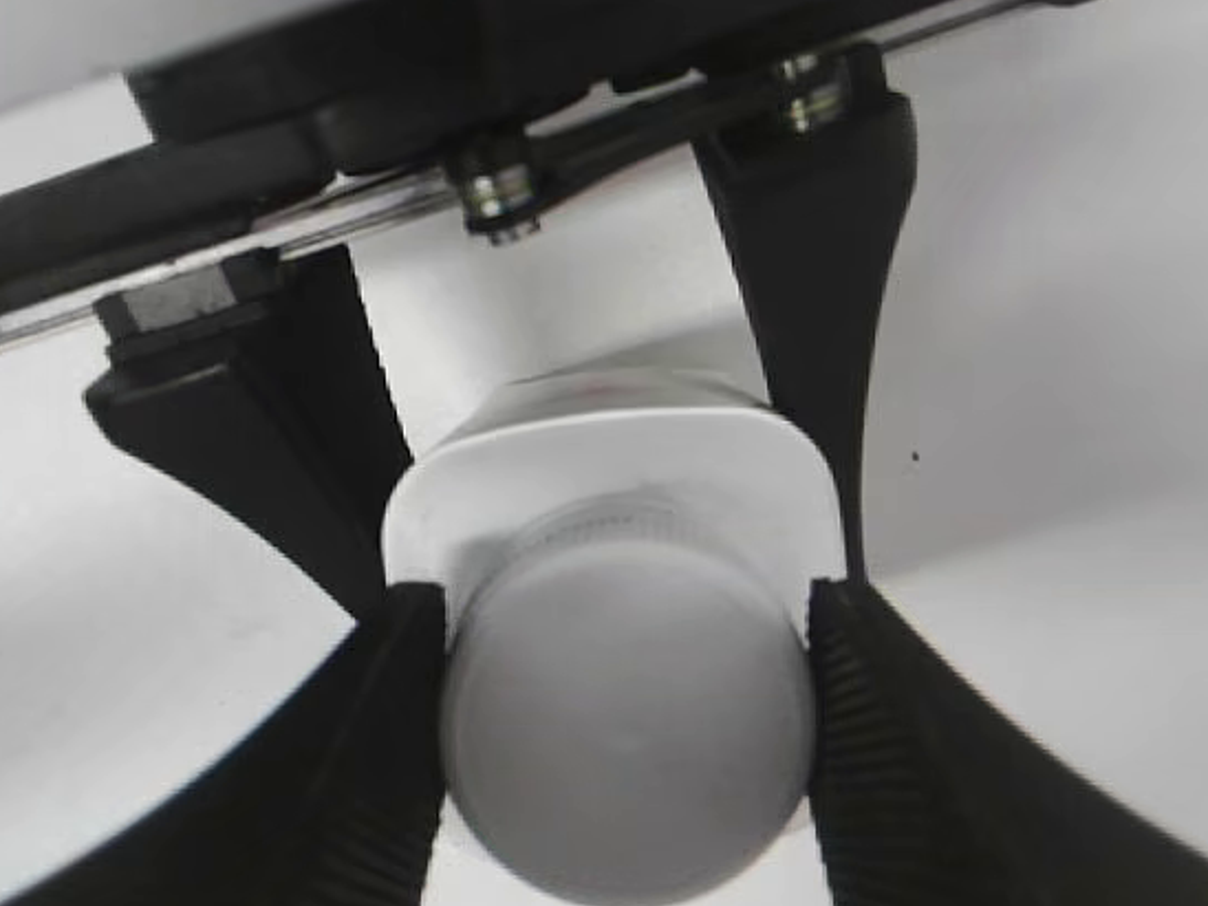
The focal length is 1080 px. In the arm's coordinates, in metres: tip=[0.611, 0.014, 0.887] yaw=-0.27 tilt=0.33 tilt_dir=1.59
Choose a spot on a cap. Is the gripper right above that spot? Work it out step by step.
Cap: pixel (627, 730)
Spot straight below the gripper: (630, 665)
Error right in the image ≈ 0.002 m
Error up in the image ≈ 0.001 m
Image right, in the arm's axes = (cos(yaw), sin(yaw)) = (cos(-0.27), sin(-0.27)) = (0.964, -0.267)
Image up, in the arm's axes = (-sin(yaw), cos(yaw)) = (0.267, 0.964)
Move = error right * image right + error up * image up = 0.002 * (0.964, -0.267) + 0.001 * (0.267, 0.964) = (0.002, 0.000) m
Goal = tip + move = (0.611, 0.014) + (0.002, 0.000) = (0.613, 0.014) m
Distance to move = sqrt(0.002^2 + 0.000^2) = 0.002 m
Lined up (within 0.02 m)? 0.002 < 0.02, so yes
